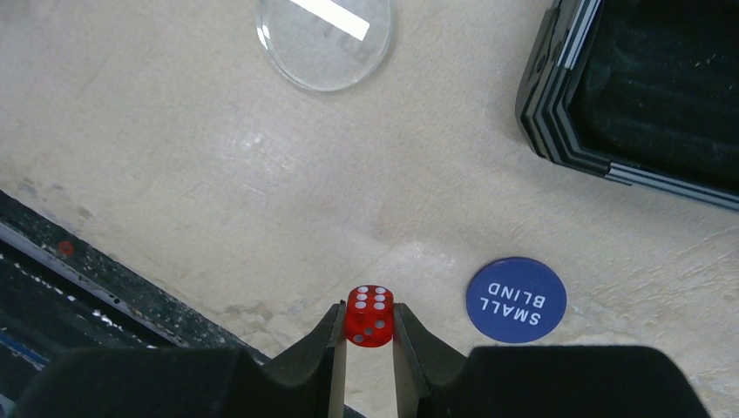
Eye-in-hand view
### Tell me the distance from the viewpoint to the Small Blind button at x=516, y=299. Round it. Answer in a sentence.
In this image, the depth of the Small Blind button at x=516, y=299 is roughly 0.19 meters.

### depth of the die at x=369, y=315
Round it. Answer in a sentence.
The distance from the camera to the die at x=369, y=315 is 0.12 meters.

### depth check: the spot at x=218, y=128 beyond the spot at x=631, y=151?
yes

